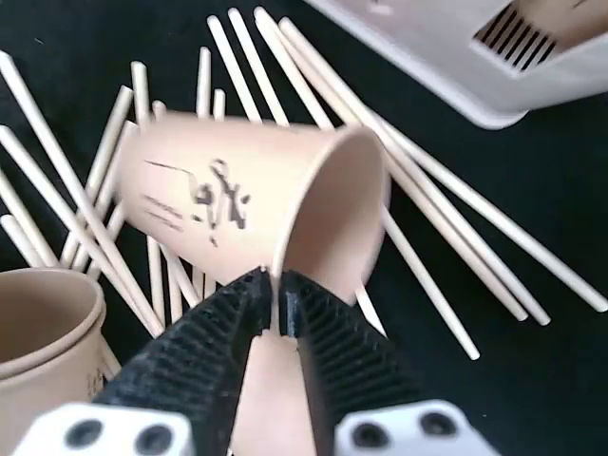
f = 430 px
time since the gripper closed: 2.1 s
What distance separates the spot at pixel (586, 430) from the wooden chopsticks at (313, 104)?
8.9 inches
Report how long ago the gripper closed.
2.1 s
Straight-line distance, the spot at pixel (135, 252) to the spot at pixel (289, 74)?
4.6 inches
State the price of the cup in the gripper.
can't tell from the photo
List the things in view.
cups, thin sticks, a pale plastic container, gripper jaws
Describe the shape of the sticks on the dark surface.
long, thin and straight
